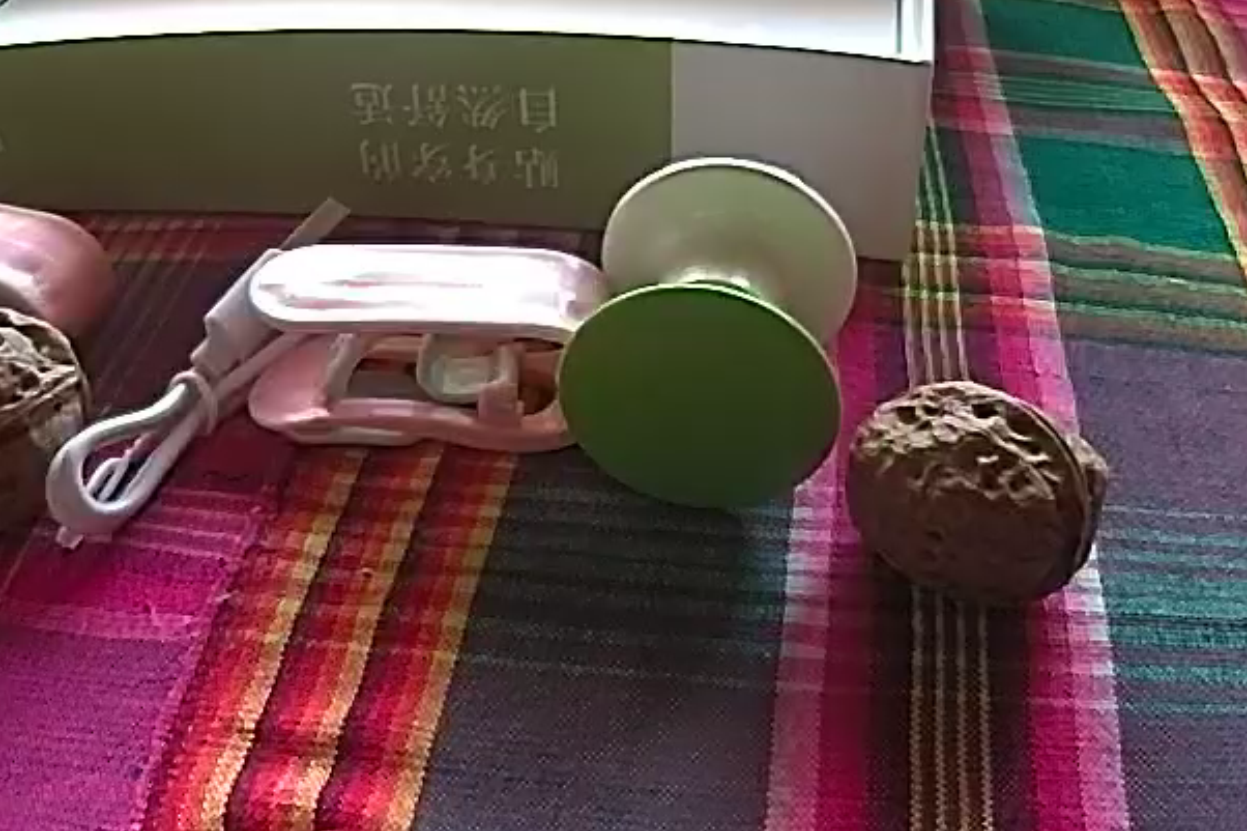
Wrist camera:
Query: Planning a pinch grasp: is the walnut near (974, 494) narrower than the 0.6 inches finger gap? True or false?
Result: False.
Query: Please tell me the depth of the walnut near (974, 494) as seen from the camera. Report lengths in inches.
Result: Somewhere near 5 inches.
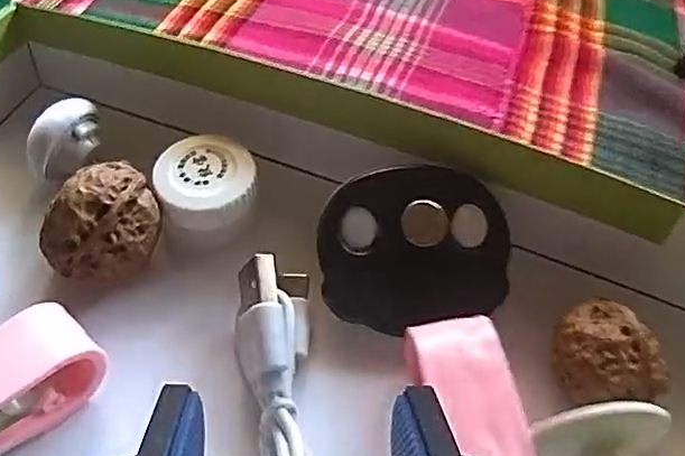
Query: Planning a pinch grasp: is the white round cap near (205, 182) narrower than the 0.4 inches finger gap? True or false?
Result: False.
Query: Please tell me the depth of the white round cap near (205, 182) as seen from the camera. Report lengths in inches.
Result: Somewhere near 7 inches.
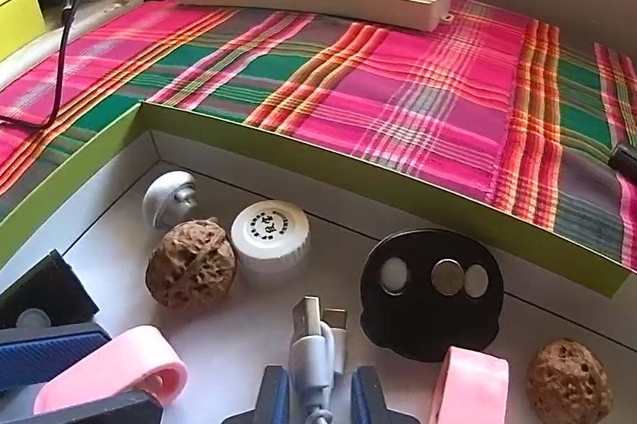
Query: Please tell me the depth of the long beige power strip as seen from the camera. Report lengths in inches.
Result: Somewhere near 11 inches.
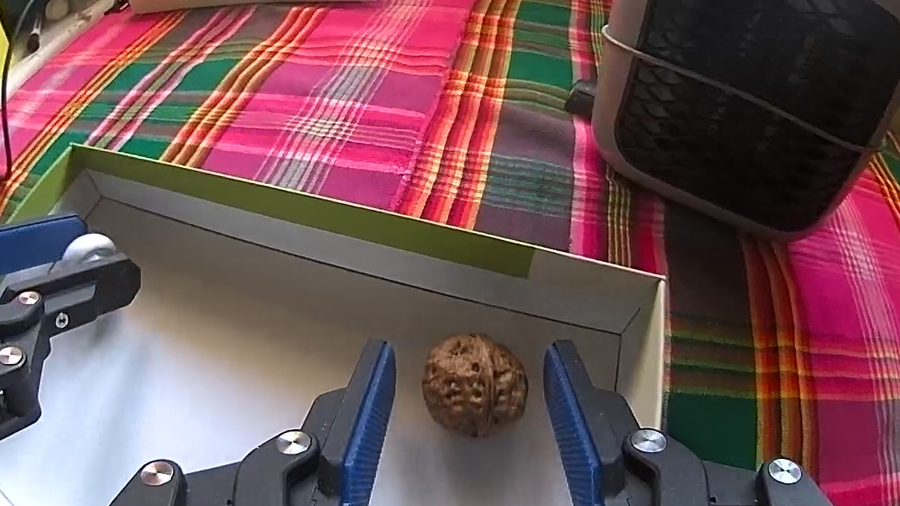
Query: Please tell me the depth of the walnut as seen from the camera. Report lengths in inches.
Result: Somewhere near 4 inches.
